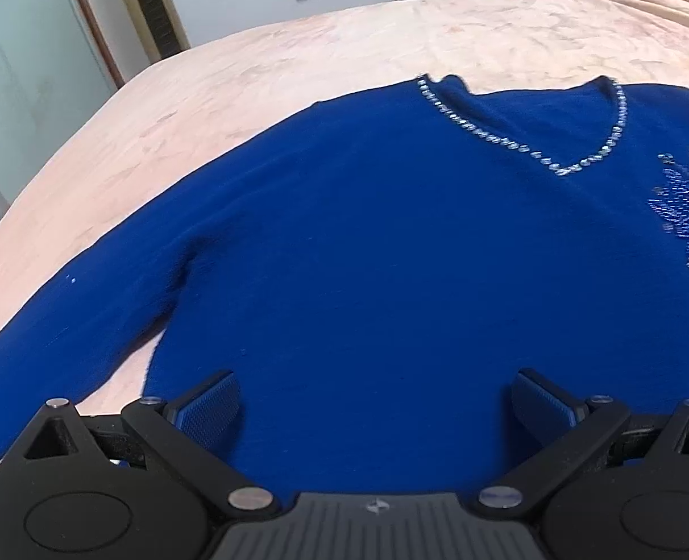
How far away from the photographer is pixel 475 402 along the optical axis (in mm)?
148

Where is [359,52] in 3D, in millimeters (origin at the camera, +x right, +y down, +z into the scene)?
(13, -251, 425)

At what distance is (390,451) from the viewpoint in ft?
0.473

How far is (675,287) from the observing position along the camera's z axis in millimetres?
151

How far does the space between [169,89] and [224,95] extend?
14.5 cm

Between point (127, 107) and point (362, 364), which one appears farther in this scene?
point (127, 107)

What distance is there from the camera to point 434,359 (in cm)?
16.4

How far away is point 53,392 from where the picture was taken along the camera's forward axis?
0.197 meters

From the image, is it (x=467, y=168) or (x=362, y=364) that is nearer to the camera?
(x=362, y=364)

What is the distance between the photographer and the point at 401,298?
18.5 centimetres

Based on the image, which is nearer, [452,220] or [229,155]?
[452,220]

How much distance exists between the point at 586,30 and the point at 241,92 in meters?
0.398

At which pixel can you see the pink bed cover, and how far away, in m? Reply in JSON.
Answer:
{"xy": [325, 47], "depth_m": 0.462}

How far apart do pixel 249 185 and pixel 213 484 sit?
8.73 inches

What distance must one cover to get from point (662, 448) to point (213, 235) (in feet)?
0.744

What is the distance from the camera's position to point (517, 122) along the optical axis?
0.258 meters

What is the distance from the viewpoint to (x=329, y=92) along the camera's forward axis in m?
0.363

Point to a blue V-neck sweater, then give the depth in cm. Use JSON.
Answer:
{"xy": [410, 257], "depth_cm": 19.8}

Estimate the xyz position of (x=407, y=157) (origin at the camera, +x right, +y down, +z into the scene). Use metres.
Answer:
(0.038, -0.075, 0.253)
